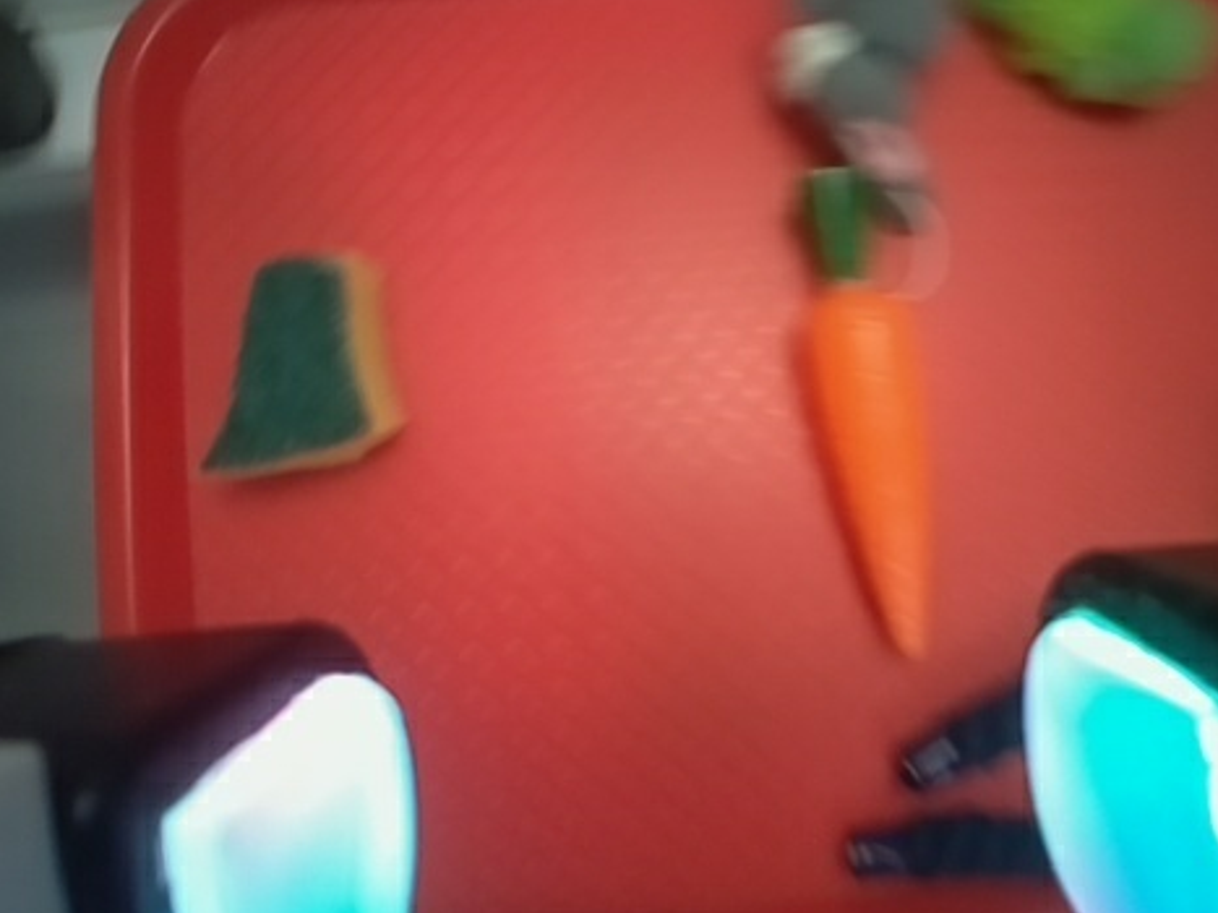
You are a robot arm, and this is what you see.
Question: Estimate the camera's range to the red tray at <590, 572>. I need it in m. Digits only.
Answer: 0.232

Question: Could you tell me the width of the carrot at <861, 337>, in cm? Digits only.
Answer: 2.4

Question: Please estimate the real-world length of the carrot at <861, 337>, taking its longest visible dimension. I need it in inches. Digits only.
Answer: 3.8

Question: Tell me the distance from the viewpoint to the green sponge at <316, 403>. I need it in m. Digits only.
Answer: 0.204

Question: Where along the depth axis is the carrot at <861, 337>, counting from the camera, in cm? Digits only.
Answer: 22.5

